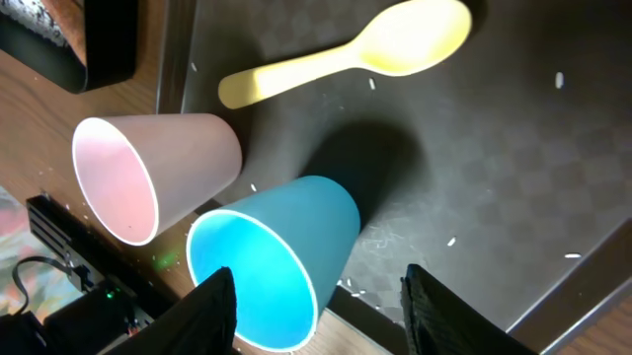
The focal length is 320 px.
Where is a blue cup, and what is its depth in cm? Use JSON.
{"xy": [277, 237], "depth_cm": 13.3}
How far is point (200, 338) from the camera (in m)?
0.071
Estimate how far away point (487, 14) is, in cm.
14.5
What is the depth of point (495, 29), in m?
0.145
